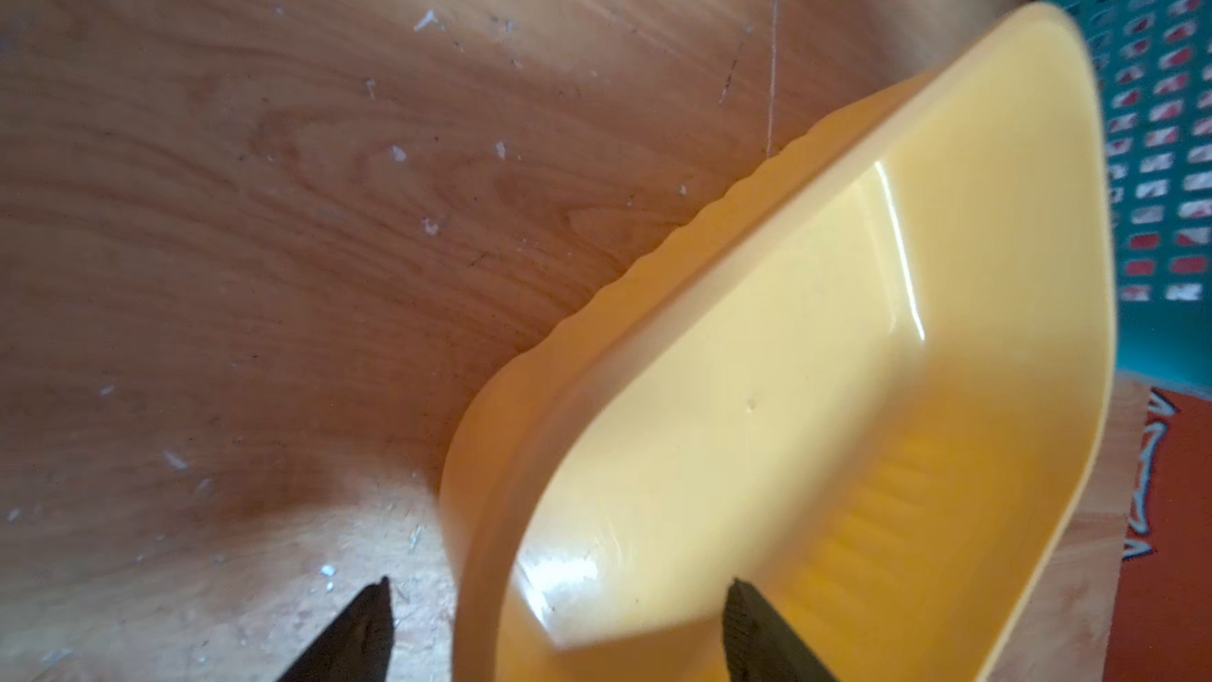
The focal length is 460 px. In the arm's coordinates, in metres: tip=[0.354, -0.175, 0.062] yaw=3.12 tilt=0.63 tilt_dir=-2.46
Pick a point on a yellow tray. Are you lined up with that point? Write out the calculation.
Yellow tray: pixel (819, 373)
Going straight down, the gripper lands at: (486, 521)
Offset right in the image: about 0.143 m
Offset up in the image: about 0.030 m
Image right, in the arm's axes = (cos(yaw), sin(yaw)) = (cos(3.12), sin(3.12)) = (-1.000, 0.022)
Image up, in the arm's axes = (-sin(yaw), cos(yaw)) = (-0.022, -1.000)
Move = offset right * image right + offset up * image up = 0.143 * (-1.000, 0.022) + 0.030 * (-0.022, -1.000) = (-0.144, -0.027) m
Target = tip + move = (0.354, -0.175) + (-0.144, -0.027) = (0.210, -0.202) m
Distance to move = sqrt((-0.144)^2 + (-0.027)^2) = 0.147 m
Lined up (within 0.02 m)? 0.147 >= 0.02, so no
